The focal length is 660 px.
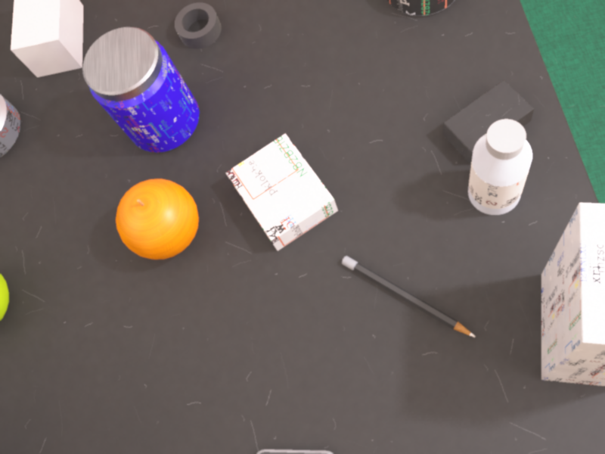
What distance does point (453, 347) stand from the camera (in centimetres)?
57.7

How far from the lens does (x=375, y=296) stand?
60.7 cm

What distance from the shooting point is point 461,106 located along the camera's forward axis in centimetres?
66.1

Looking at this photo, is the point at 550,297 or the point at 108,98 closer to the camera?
the point at 550,297

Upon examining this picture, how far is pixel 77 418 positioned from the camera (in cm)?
61.6

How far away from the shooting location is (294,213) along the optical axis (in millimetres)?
619

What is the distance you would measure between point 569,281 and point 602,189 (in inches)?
47.02

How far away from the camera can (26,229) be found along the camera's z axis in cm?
70.2

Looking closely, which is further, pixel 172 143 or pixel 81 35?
pixel 81 35

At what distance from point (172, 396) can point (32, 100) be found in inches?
15.48

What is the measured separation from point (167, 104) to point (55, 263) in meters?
0.204

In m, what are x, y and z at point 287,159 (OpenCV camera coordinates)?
(-0.014, -0.066, 0.641)

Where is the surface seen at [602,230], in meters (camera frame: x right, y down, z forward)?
(0.195, 0.002, 0.426)

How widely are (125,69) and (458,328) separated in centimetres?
38.3

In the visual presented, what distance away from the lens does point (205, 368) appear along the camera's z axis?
611mm

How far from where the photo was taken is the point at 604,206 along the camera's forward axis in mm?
431

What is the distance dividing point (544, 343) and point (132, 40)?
0.459 meters

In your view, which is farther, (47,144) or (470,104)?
(47,144)

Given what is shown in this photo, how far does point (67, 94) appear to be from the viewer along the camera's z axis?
0.757 meters

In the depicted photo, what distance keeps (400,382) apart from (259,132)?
29.5 cm

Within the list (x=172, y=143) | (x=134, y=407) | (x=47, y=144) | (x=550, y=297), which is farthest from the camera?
(x=47, y=144)

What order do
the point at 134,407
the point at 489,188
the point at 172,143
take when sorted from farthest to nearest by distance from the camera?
the point at 172,143, the point at 134,407, the point at 489,188

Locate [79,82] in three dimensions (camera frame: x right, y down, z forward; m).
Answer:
(-0.258, -0.168, 0.761)
